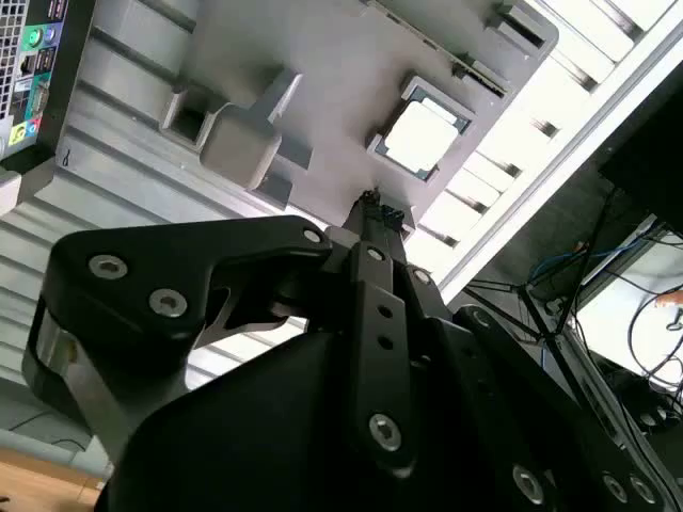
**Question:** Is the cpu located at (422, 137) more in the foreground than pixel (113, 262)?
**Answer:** no

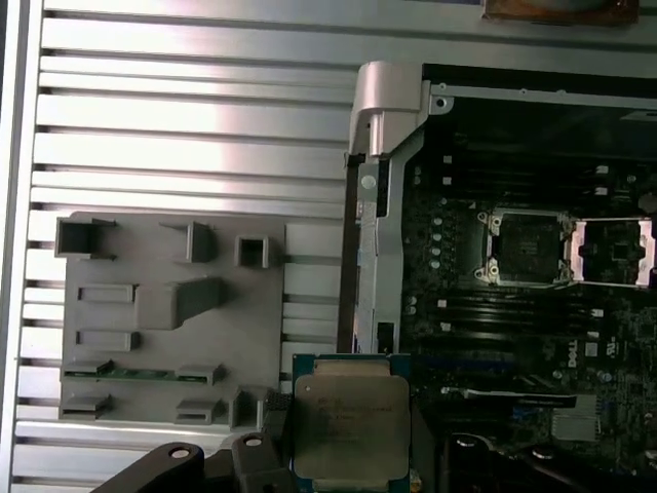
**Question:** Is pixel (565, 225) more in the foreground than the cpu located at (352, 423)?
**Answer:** no

